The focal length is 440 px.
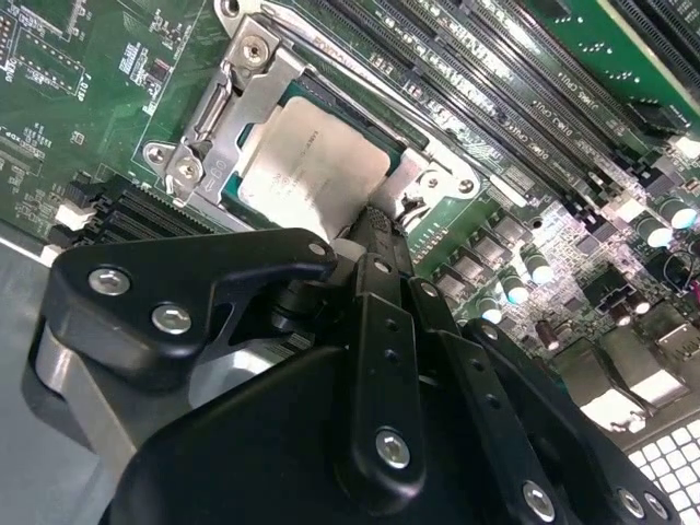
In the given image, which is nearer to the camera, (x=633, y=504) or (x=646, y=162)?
(x=633, y=504)

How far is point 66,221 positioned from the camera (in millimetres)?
147

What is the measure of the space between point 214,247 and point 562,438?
0.084 meters

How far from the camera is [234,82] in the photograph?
0.134 m

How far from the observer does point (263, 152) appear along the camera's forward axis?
14.2cm

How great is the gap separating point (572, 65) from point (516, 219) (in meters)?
0.053

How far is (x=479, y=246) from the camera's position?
0.523ft

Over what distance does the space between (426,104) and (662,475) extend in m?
0.161

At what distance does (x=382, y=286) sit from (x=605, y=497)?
0.062 metres

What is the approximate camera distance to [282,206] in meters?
0.153

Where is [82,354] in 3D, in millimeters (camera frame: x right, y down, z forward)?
(-42, 15, 68)

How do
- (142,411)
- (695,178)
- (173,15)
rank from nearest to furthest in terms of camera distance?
(142,411)
(173,15)
(695,178)

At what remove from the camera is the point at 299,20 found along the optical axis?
12.6cm

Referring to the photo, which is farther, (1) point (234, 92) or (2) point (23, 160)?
(2) point (23, 160)

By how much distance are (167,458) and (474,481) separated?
4.7cm

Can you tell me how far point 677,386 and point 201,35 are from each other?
209 millimetres

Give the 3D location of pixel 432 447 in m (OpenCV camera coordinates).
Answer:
(0.015, 0.032, 0.074)

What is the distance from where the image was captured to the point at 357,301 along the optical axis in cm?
9.9

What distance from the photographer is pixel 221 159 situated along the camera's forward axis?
5.68 inches

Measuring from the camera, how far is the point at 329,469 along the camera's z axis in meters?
0.063

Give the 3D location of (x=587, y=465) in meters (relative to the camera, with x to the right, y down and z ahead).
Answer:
(0.047, 0.040, 0.083)

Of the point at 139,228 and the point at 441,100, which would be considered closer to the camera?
the point at 441,100

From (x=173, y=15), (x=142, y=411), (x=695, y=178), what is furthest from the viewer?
(x=695, y=178)
